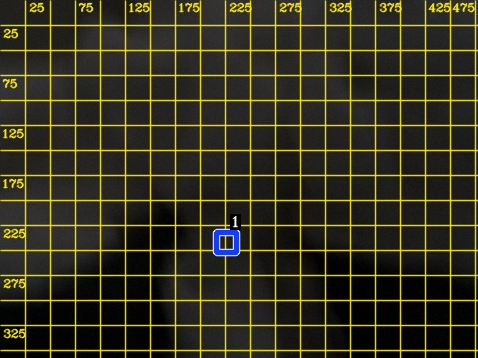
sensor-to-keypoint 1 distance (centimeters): 8.4
